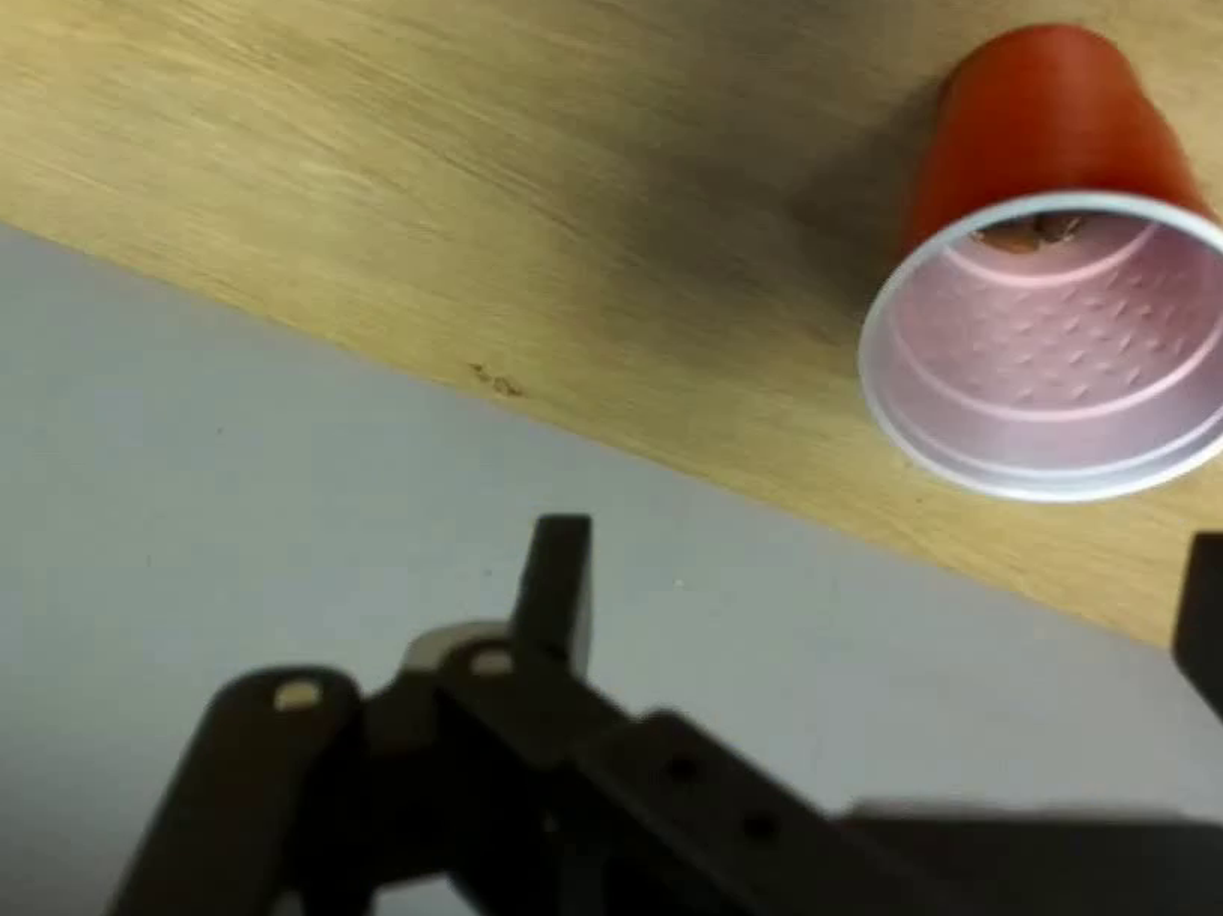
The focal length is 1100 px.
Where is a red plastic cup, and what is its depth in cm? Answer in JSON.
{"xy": [1073, 328], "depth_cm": 32.6}
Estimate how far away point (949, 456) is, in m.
0.303
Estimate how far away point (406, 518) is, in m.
0.785
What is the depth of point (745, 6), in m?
0.342
